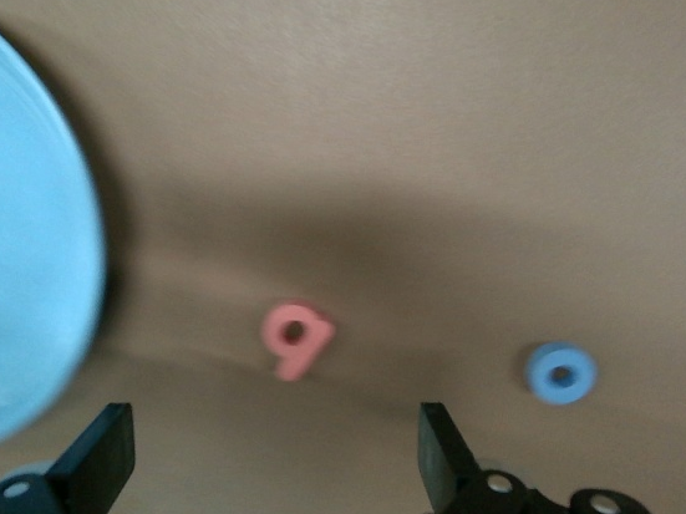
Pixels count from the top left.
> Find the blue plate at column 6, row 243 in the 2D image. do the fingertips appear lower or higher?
lower
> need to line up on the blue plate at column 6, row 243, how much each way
left: 11.6 centimetres; up: 5.3 centimetres
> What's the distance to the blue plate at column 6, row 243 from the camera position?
approximately 20.2 centimetres
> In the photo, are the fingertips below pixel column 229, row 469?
no
